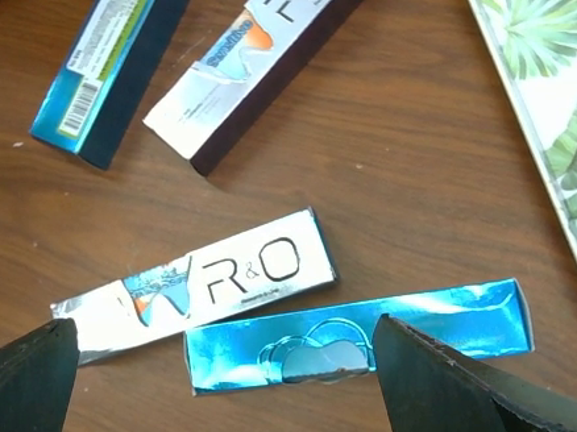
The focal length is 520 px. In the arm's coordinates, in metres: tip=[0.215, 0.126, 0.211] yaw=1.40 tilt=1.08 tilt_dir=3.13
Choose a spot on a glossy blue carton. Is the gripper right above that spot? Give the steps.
Glossy blue carton: pixel (357, 335)
Spot straight below the gripper: (303, 342)
Offset right in the image ≈ 0.030 m
Offset up in the image ≈ 0.003 m
Image right, in the arm's axes = (cos(yaw), sin(yaw)) = (cos(1.40), sin(1.40)) = (0.170, 0.985)
Image up, in the arm's axes = (-sin(yaw), cos(yaw)) = (-0.985, 0.170)
Move = offset right × image right + offset up × image up = 0.030 × (0.170, 0.985) + 0.003 × (-0.985, 0.170) = (0.002, 0.030) m
Goal = tip + move = (0.215, 0.126) + (0.002, 0.030) = (0.217, 0.156) m
Length of the move = √(0.002² + 0.030²) = 0.030 m
Lined up (within 0.02 m)? 0.030 ≥ 0.02, so no
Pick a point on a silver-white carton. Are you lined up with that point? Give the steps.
Silver-white carton: pixel (206, 285)
Spot straight below the gripper: (303, 342)
Offset right in the image ≈ -0.061 m
Offset up in the image ≈ 0.035 m
Image right, in the arm's axes = (cos(yaw), sin(yaw)) = (cos(1.40), sin(1.40)) = (0.170, 0.985)
Image up, in the arm's axes = (-sin(yaw), cos(yaw)) = (-0.985, 0.170)
Move = offset right × image right + offset up × image up = -0.061 × (0.170, 0.985) + 0.035 × (-0.985, 0.170) = (-0.045, -0.054) m
Goal = tip + move = (0.215, 0.126) + (-0.045, -0.054) = (0.170, 0.072) m
Length of the move = √((-0.045)² + (-0.054)²) = 0.070 m
Lined up (within 0.02 m)? 0.070 ≥ 0.02, so no
